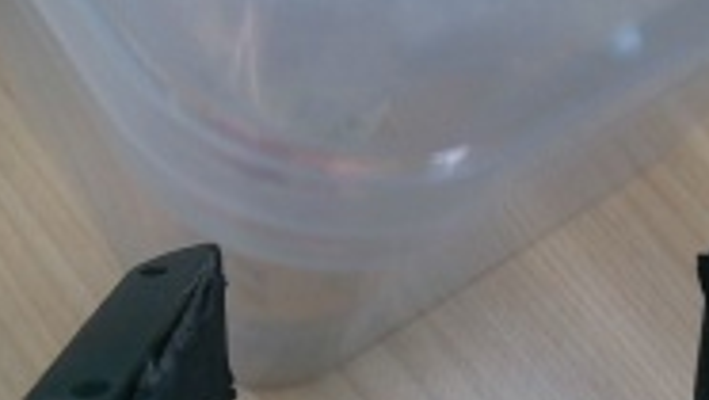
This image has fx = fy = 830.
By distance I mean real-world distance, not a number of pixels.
A straight line from pixel [104, 203] to pixel [566, 139] would be 123 mm long.
Pixel [619, 287] and pixel [497, 150] are 128 mm apart.
The actual distance between pixel [32, 135] and pixel [486, 379] is close to 129 mm.
Along the camera's viewing axis, pixel [497, 150] is 113 mm out.
The camera's distance to pixel [104, 203] comes out to 201 mm.
